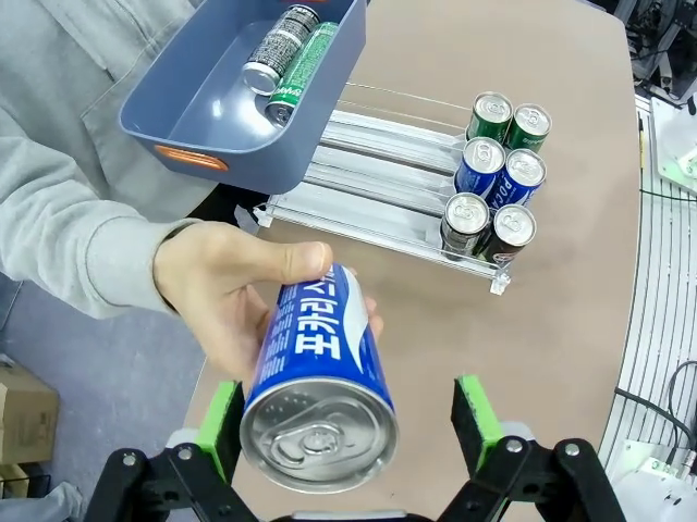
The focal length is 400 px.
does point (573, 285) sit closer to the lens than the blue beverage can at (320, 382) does Nope.
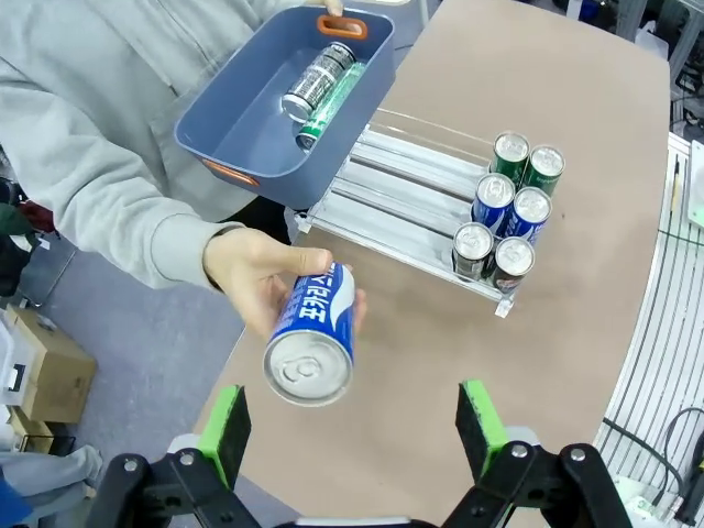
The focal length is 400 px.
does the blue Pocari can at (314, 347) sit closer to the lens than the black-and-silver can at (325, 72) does Yep.
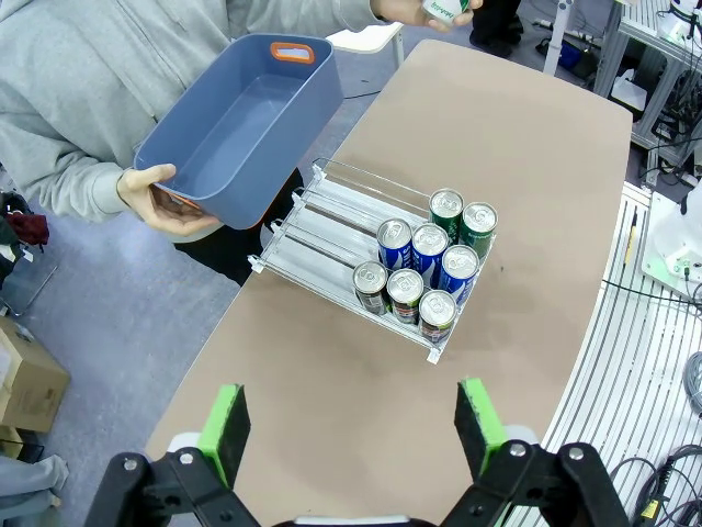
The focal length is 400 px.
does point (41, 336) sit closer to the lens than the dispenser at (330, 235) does Nope.
